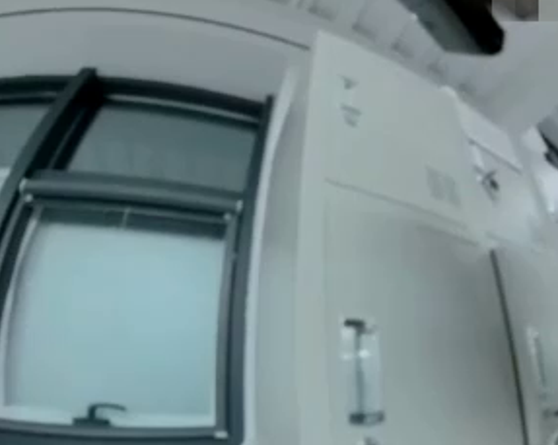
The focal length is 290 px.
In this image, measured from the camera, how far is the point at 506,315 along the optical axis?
1.076ft

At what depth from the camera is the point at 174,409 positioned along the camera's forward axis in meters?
0.799

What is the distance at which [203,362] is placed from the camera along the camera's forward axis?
0.901m

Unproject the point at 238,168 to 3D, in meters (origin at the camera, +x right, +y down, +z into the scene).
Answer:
(-0.193, -0.256, 1.498)

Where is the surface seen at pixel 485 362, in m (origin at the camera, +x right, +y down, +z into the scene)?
(0.258, 0.169, 0.278)

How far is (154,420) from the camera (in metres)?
0.768

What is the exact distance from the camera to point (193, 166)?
4.733 ft

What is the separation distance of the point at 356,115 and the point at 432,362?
1.295 ft

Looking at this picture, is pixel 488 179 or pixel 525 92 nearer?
pixel 488 179

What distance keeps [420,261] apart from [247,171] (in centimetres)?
109.1

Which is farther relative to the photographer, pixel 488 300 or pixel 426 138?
pixel 426 138

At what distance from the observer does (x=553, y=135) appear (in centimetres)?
345.0

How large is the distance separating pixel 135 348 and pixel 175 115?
45.25 inches

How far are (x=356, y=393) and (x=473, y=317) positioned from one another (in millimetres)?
209

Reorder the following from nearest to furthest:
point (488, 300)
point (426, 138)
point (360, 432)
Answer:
point (360, 432) → point (488, 300) → point (426, 138)

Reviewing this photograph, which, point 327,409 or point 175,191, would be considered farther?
point 175,191

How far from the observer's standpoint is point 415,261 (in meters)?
0.340

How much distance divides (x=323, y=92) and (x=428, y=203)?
247mm

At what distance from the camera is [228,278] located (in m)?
1.007

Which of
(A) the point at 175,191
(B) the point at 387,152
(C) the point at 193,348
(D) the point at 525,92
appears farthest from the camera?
(D) the point at 525,92

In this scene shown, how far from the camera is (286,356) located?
0.932ft

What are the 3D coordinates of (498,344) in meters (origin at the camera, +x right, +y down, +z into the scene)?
(0.297, 0.155, 0.298)

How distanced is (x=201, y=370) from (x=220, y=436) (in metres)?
0.223
